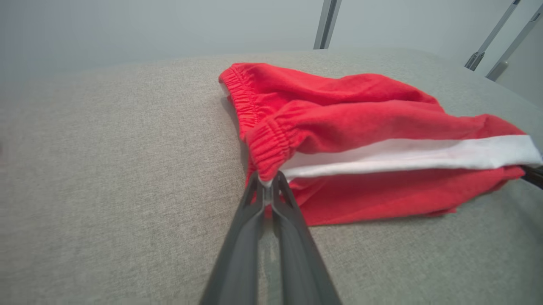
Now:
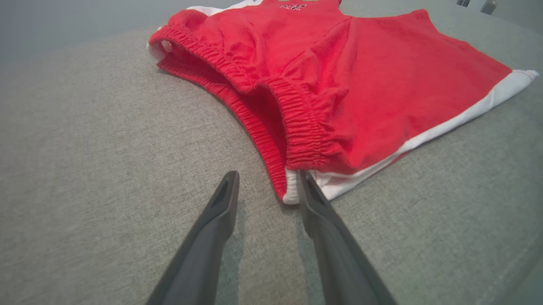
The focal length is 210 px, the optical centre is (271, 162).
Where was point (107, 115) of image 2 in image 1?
[135, 170]
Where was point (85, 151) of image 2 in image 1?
[112, 209]
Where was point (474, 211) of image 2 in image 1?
out of view
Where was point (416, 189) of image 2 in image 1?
[422, 290]
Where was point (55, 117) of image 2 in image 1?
[84, 163]
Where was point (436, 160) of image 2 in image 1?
[443, 259]
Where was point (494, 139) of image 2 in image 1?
[498, 237]
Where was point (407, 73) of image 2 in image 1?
hidden
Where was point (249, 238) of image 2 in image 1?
out of view
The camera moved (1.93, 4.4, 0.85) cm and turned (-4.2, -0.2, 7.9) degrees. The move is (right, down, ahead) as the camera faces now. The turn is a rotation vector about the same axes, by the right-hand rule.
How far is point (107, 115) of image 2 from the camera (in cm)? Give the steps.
Same point in image 1: (135, 170)
Lens distortion: small
Without the rotation = (135, 170) rotated by (4.2, 0.2, -7.9) degrees = (138, 173)
Parallax in y = 173 - 115 = 58 px
Pixels from centre = 173 - 162 = 11 px
Depth = (focal length × move down - pixels from centre × move ahead) / parallax = (210 × 4.4 - 11 × 0.85) / 58 = (924 - 9.35) / 58 = 914.65 / 58 = 15.8 cm
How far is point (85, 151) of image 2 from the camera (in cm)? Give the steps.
Same point in image 1: (112, 209)
Lens distortion: too large to triangulate
Estimated depth ≈ 13.3 cm
